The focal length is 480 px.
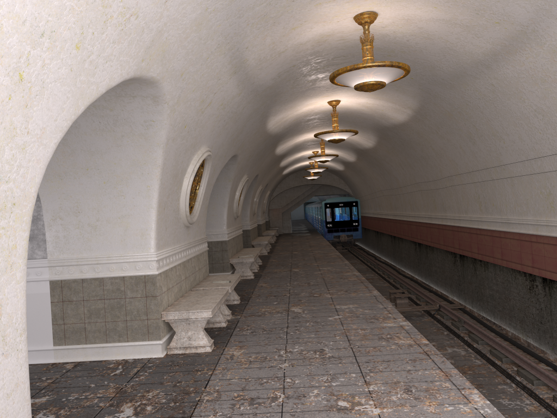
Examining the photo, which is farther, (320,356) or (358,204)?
(358,204)

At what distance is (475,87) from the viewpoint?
24.6 ft

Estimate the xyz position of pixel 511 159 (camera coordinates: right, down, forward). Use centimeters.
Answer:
(394, -83, 815)

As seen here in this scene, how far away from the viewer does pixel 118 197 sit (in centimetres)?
563

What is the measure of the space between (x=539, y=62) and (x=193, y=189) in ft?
16.1

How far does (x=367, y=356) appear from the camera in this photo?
5201mm

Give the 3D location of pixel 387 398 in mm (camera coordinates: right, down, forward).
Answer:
(918, 1595, 4059)

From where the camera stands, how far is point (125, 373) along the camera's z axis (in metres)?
5.16

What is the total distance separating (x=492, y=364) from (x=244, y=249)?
8263 mm

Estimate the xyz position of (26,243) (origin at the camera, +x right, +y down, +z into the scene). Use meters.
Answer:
(-1.54, 0.21, 2.95)

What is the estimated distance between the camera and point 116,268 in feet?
18.7

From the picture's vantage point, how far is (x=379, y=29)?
258 inches

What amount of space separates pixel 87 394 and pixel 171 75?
3.12 meters

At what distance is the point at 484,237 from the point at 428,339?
95.6 inches

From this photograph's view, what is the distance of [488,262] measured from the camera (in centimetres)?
1021

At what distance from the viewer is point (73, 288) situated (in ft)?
18.7

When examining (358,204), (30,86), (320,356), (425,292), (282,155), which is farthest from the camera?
(358,204)

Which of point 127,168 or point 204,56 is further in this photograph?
point 127,168

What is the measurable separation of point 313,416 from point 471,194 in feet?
26.1

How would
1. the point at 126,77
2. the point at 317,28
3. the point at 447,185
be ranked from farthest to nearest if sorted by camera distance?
the point at 447,185 > the point at 317,28 > the point at 126,77

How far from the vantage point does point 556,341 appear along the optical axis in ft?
25.1

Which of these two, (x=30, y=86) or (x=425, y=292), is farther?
(x=425, y=292)

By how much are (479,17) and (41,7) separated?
495 centimetres
